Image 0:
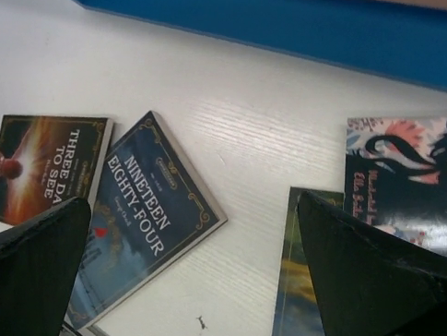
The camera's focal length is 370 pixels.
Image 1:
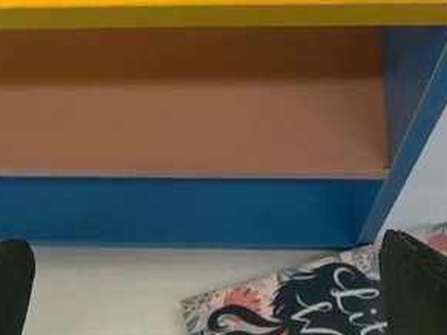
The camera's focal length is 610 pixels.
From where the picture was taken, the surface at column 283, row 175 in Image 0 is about 34.1 cm away.
